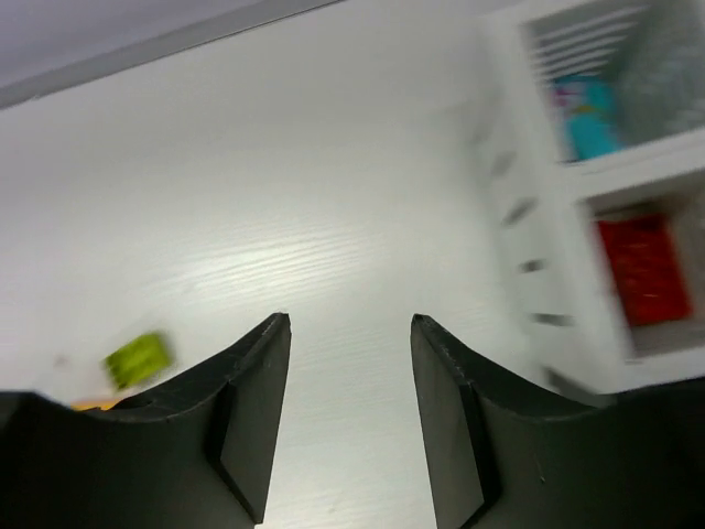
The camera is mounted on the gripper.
Q: How long is the green brick seen at <138, 356> physically? A rough figure will do. Say it as you would aloud.
A: Two inches
Q: 0.72 inches wide hole, the green brick seen at <138, 356> pass or not
A: No
Q: Estimate the camera's range to the white slatted container. A rough figure will do. Say it as you would aloud.
A: Eight inches
Q: The green brick seen at <138, 356> or the red brick seen at <644, 265>: which one is nearer the camera?
A: The red brick
